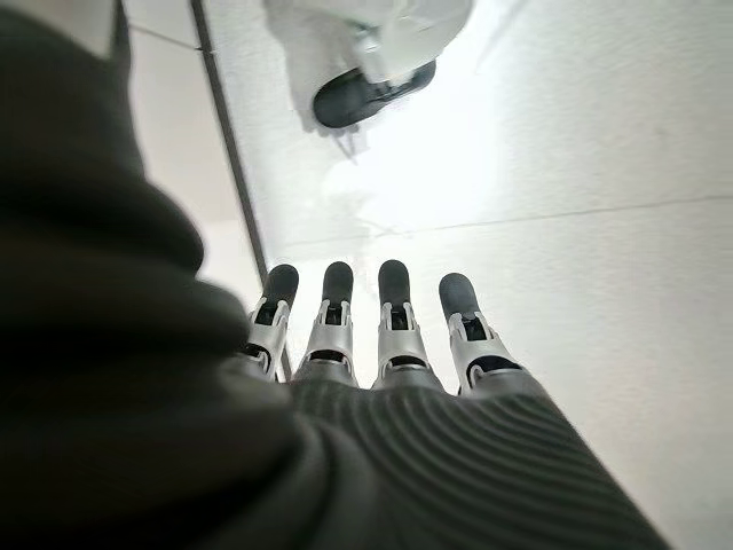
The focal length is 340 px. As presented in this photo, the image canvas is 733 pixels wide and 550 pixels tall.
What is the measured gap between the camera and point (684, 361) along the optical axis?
1.846 ft

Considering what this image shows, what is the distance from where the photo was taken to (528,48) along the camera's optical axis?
42.9 cm

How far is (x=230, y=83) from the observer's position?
0.478 m

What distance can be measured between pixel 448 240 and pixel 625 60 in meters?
0.309

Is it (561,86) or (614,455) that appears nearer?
(561,86)

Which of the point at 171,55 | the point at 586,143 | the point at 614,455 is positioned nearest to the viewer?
the point at 171,55

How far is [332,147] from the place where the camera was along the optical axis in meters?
0.497

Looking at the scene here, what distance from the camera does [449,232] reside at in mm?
525

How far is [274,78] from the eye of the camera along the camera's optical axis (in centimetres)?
47.2

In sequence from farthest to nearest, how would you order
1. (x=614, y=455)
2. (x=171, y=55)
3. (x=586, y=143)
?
(x=614, y=455)
(x=586, y=143)
(x=171, y=55)

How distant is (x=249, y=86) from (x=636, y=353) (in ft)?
2.437

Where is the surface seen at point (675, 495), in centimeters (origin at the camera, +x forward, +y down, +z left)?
(66.9, 44.4, -68.8)

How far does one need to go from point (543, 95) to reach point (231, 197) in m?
0.431

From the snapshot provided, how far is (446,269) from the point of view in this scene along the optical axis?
1.793ft

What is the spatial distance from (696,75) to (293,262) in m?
0.600

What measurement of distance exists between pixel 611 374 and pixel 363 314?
436mm

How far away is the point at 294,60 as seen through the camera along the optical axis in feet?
1.518

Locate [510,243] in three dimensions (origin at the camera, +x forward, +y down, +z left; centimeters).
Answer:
(52.2, -5.3, -26.4)

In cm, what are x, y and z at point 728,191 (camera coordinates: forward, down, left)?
(46.2, -12.1, -55.0)

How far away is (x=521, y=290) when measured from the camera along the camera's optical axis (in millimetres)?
545

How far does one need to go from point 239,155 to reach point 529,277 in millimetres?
487

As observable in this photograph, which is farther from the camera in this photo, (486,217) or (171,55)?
(486,217)

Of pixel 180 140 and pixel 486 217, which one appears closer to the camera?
pixel 180 140
